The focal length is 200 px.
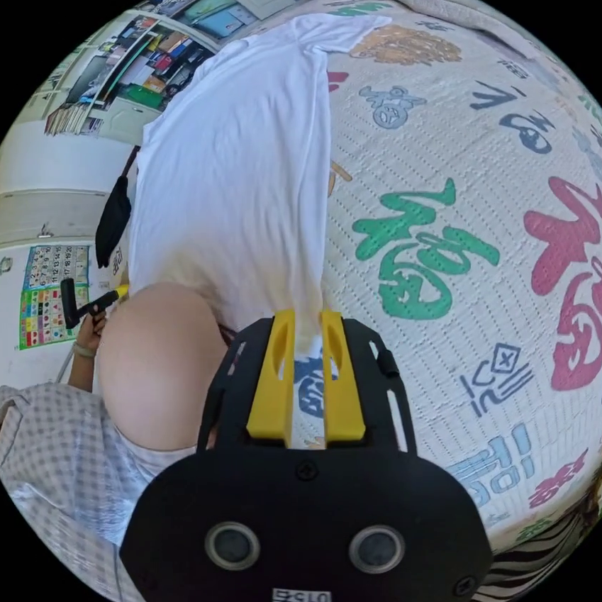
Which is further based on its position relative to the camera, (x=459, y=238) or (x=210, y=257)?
(x=210, y=257)

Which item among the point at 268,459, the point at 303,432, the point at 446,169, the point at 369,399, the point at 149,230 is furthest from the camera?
the point at 149,230

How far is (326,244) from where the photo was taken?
164 mm

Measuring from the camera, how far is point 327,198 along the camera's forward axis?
16.1 cm

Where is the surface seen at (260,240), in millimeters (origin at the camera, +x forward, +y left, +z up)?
(194, 41, 61)

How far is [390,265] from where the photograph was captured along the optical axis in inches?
5.61

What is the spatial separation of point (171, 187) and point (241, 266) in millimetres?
244

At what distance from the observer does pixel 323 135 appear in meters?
0.16

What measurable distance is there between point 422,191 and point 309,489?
18.7 cm

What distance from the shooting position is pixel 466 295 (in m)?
0.12

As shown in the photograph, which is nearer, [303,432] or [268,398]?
[268,398]

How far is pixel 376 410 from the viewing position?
6.0 centimetres

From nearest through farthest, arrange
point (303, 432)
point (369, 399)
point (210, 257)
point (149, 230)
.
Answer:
point (369, 399) → point (303, 432) → point (210, 257) → point (149, 230)

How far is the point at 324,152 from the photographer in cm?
15.9

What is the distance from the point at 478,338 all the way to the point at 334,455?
14.6 centimetres

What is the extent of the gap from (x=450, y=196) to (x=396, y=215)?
0.05 metres

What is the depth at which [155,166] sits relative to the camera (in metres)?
0.32

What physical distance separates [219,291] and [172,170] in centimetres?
27.8

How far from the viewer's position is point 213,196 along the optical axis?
22.7cm

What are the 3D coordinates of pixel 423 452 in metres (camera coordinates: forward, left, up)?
(0.133, -0.118, -0.143)

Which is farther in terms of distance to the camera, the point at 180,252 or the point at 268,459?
the point at 180,252

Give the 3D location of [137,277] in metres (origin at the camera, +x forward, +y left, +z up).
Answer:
(0.365, 0.373, 0.060)

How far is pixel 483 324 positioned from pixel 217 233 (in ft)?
0.93
